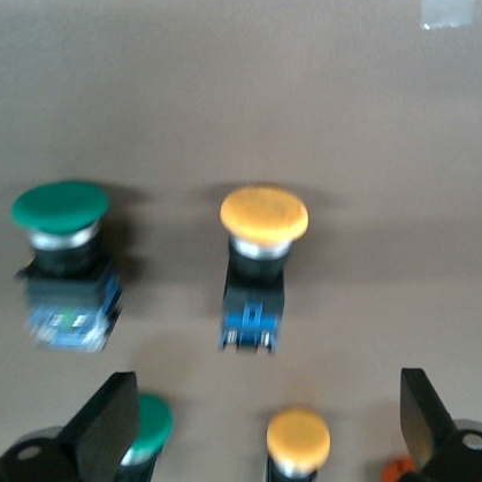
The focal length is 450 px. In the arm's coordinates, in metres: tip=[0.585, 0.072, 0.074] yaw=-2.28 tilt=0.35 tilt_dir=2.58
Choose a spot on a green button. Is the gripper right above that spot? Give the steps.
Green button: at (64, 206)
Spot straight below the gripper: (271, 299)
Error right in the picture ≈ -0.090 m
Error up in the picture ≈ 0.045 m
Picture right, in the arm's axes = (cos(yaw), sin(yaw)) = (cos(-2.28), sin(-2.28)) = (-0.651, -0.759)
Picture up, in the arm's axes = (-sin(yaw), cos(yaw)) = (0.759, -0.651)
Move = error right × picture right + error up × picture up = -0.090 × (-0.651, -0.759) + 0.045 × (0.759, -0.651) = (0.093, 0.039) m
Goal = tip + move = (0.585, 0.072) + (0.093, 0.039) = (0.678, 0.111) m
Distance to move = √(0.093² + 0.039²) = 0.101 m
Lined up (within 0.02 m)? 0.101 ≥ 0.02, so no
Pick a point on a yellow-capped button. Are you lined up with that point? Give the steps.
Yellow-capped button: at (262, 214)
Spot straight below the gripper: (271, 299)
Error right in the picture ≈ -0.002 m
Error up in the picture ≈ 0.041 m
Picture right, in the arm's axes = (cos(yaw), sin(yaw)) = (cos(-2.28), sin(-2.28)) = (-0.651, -0.759)
Picture up, in the arm's axes = (-sin(yaw), cos(yaw)) = (0.759, -0.651)
Move = error right × picture right + error up × picture up = -0.002 × (-0.651, -0.759) + 0.041 × (0.759, -0.651) = (0.032, -0.025) m
Goal = tip + move = (0.585, 0.072) + (0.032, -0.025) = (0.617, 0.047) m
Distance to move = √(0.032² + (-0.025)²) = 0.041 m
Lined up (within 0.02 m)? 0.041 ≥ 0.02, so no
